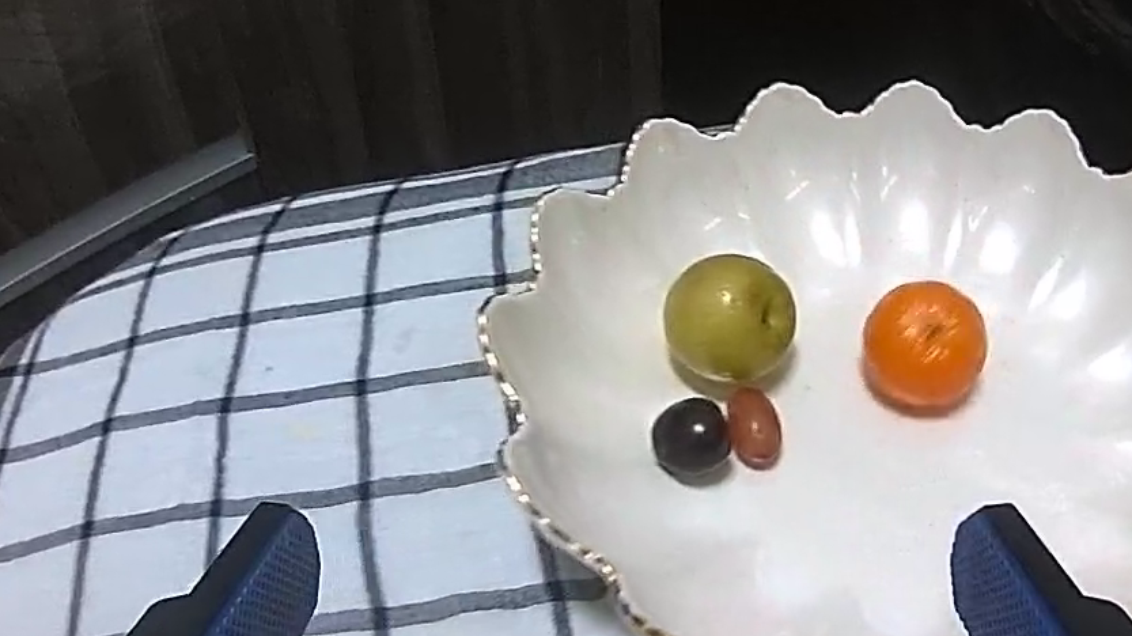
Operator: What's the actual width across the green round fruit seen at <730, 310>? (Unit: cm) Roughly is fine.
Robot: 5
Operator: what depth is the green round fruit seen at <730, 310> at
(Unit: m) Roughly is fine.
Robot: 0.29
